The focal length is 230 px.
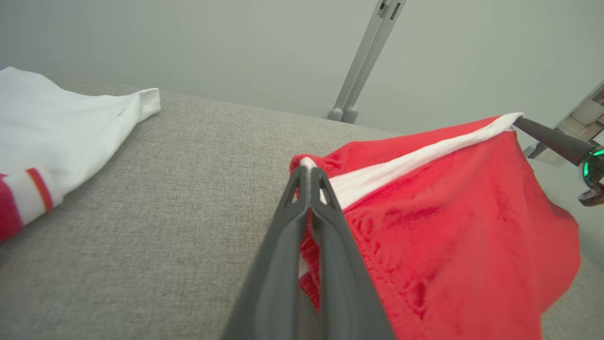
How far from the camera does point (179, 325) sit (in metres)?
0.09

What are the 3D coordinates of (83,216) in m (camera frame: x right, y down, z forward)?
(-0.110, 0.027, 0.112)

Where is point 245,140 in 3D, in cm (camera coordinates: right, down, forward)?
(-4.7, -1.9, 19.6)

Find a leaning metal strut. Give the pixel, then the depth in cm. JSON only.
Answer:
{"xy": [365, 62], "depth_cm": 52.8}

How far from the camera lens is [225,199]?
14.4 centimetres

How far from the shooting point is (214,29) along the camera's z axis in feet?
1.35

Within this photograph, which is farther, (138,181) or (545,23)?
(545,23)

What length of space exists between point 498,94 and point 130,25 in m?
0.94

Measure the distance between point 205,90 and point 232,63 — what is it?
86 millimetres

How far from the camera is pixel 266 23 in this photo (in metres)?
0.43

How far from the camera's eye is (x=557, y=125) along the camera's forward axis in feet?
2.81

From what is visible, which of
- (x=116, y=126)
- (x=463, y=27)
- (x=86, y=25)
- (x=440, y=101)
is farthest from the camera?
(x=440, y=101)

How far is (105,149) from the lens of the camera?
5.20 inches

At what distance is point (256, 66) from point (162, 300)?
460 millimetres

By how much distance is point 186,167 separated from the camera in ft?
0.51

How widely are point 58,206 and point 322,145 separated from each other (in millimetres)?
188

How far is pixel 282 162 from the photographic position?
0.19m

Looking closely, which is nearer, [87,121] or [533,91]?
[87,121]
